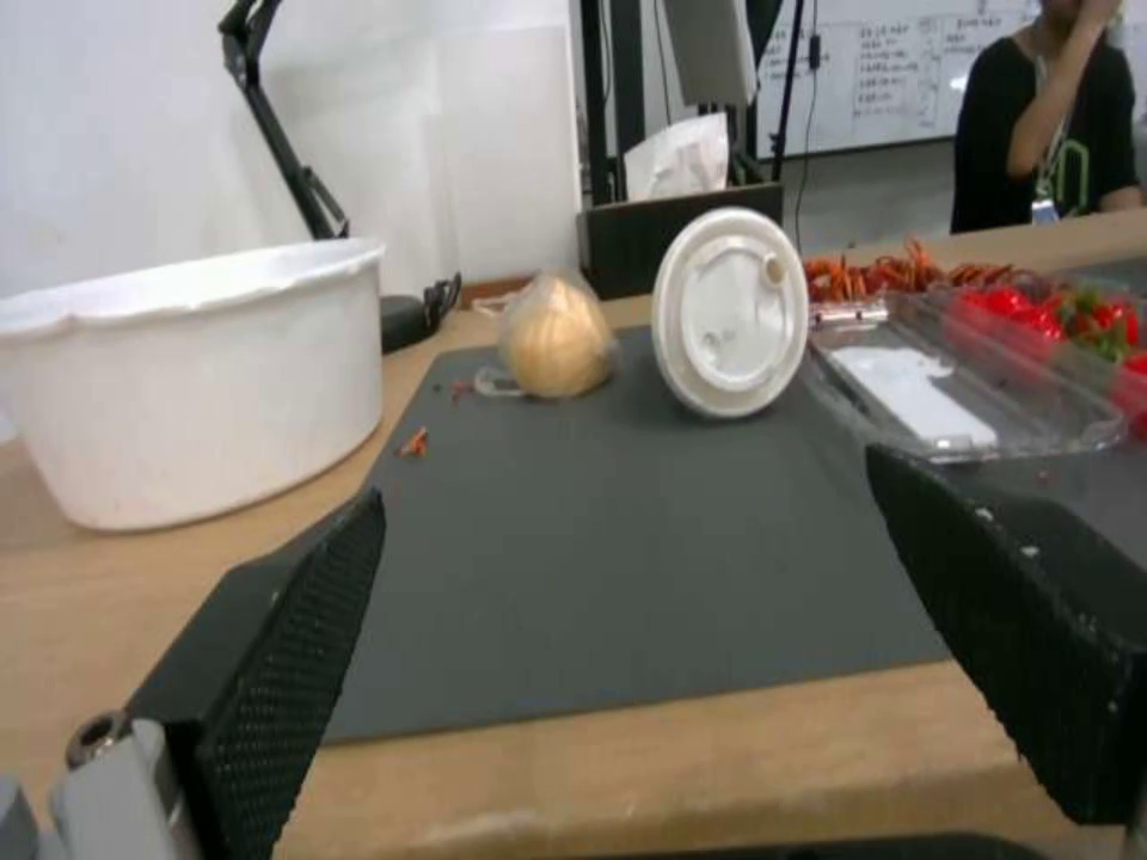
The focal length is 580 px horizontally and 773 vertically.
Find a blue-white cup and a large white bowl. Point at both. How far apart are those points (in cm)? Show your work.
Blue-white cup: at (730, 313), depth ≈ 32.1 cm
Large white bowl: at (192, 369), depth ≈ 28.5 cm
Difference across the image ≈ 27.6 cm
Depth difference = 32.1 − 28.5 = 3.6 cm
Distance = √(difference across the image² + depth difference²) = √(27.6² + 3.6²) = 27.8 cm
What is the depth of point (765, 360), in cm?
32.3
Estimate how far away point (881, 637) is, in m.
0.186
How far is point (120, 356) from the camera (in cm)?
27.2
